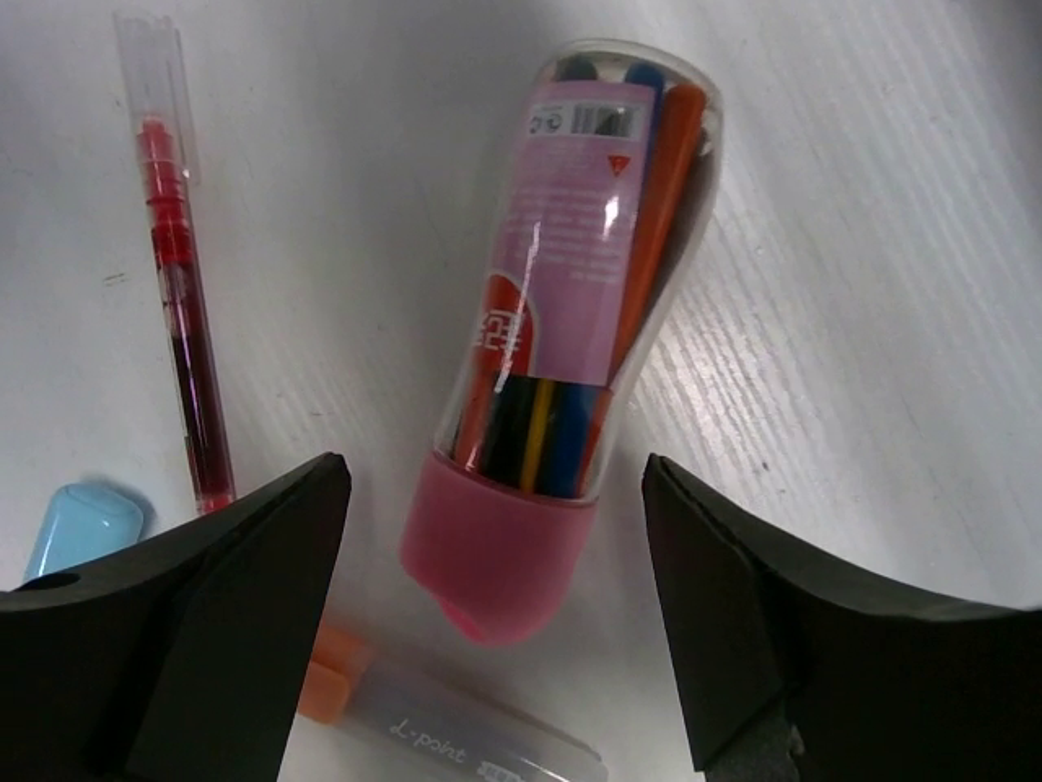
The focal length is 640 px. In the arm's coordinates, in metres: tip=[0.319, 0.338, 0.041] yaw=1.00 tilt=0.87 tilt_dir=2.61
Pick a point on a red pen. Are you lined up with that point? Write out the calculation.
Red pen: at (150, 41)
Where the gripper would land if lowered vertically: (494, 471)
Gap right in the image ≈ -0.098 m
Gap up in the image ≈ 0.114 m
Image right, in the arm's axes = (cos(yaw), sin(yaw)) = (cos(1.00), sin(1.00)) = (0.540, 0.841)
Image up, in the arm's axes = (-sin(yaw), cos(yaw)) = (-0.841, 0.540)
Move = gap right × image right + gap up × image up = -0.098 × (0.540, 0.841) + 0.114 × (-0.841, 0.540) = (-0.149, -0.021) m
Target = tip + move = (0.319, 0.338) + (-0.149, -0.021) = (0.170, 0.317) m
Length of the move = √((-0.149)² + (-0.021)²) = 0.150 m
Lined up (within 0.02 m)? 0.150 ≥ 0.02, so no
